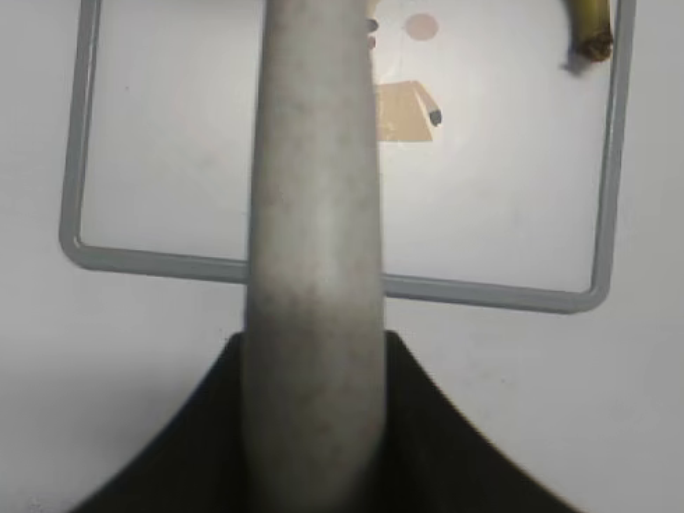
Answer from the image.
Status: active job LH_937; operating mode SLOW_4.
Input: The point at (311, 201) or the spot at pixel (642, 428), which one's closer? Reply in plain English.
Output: Of the spot at pixel (642, 428) and the point at (311, 201), the camera is closer to the point at (311, 201).
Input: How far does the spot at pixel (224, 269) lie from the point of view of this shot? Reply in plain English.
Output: From the lens, the spot at pixel (224, 269) is about 27.6 centimetres away.
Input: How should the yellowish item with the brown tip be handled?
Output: It should be held gently, as it looks like a piece of fruit that could bruise.
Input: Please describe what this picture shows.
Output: A long, pale, speckled cylindrical object extends down the centre of the view, above a white surface with a grey-rimmed panel bearing a partly hidden picture, while the end of a yellowish item is visible at the upper right.
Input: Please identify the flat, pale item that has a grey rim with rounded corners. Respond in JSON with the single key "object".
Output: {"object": "tray or board"}
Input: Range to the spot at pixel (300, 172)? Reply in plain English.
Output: From the look of it, the spot at pixel (300, 172) is 8.9 centimetres from the camera.
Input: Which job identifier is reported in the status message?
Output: The reported job identifier is LH_937.
